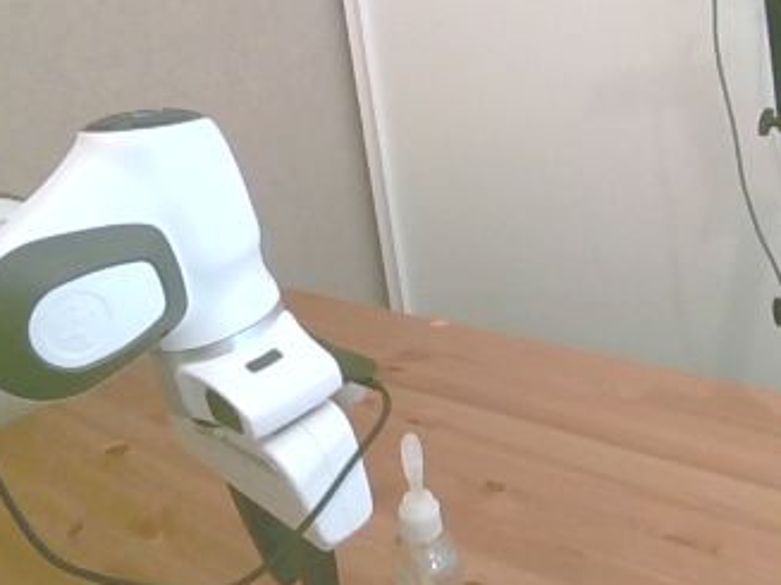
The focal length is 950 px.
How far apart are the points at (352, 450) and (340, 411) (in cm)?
2.2
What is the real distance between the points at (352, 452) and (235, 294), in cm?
11.1
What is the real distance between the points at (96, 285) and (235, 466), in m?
0.187
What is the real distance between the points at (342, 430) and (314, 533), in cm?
6.0
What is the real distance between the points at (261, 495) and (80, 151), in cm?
23.6
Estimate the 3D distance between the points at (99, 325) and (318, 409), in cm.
13.3
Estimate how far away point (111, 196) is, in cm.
49.7
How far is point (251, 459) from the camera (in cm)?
57.2
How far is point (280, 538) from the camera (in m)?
0.653
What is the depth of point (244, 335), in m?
0.545
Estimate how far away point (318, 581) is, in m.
0.605
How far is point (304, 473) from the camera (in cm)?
51.8
